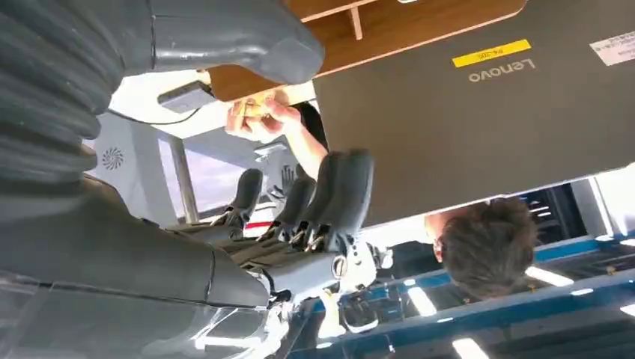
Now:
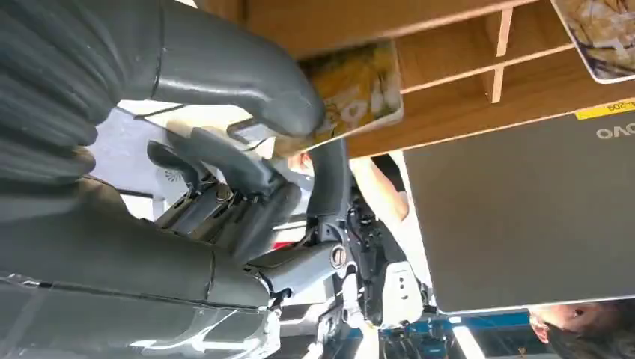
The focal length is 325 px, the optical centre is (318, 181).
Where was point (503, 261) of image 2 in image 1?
[399, 183]
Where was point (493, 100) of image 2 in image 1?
[357, 37]
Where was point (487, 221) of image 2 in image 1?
[387, 154]
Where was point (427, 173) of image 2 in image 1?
[339, 120]
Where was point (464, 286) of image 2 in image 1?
[370, 206]
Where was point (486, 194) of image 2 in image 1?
[386, 132]
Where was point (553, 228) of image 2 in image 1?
[436, 154]
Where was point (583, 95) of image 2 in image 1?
[421, 30]
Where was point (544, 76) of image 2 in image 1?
[395, 18]
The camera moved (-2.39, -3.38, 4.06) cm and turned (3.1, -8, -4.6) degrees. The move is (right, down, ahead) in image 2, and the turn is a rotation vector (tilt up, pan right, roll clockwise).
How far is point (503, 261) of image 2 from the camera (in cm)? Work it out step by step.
In image 1: (399, 183)
Lens distortion: small
Corrected for the turn = (399, 183) rotated by (-3.1, 8, 4.6) degrees = (448, 210)
Shift in x = 448 - 503 = -55 px
Pixels from centre = 448 - 318 = 130 px
Depth = (focal length * move right - pixels from centre * move ahead) / shift = (325 * (-2.39) - 130 * 4.06) / (-55) = (-776.75 - 527.8) / (-55) = -1304.55 / (-55) = 23.7 cm
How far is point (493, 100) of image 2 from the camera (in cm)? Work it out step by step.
In image 1: (357, 37)
Lens distortion: small
Corrected for the turn = (357, 37) rotated by (-3.1, 8, 4.6) degrees = (414, 59)
Shift in x = 414 - 493 = -79 px
Pixels from centre = 414 - 318 = 96 px
Depth = (focal length * move right - pixels from centre * move ahead) / shift = (325 * (-2.39) - 96 * 4.06) / (-79) = (-776.75 - 389.76) / (-79) = -1166.51 / (-79) = 14.8 cm
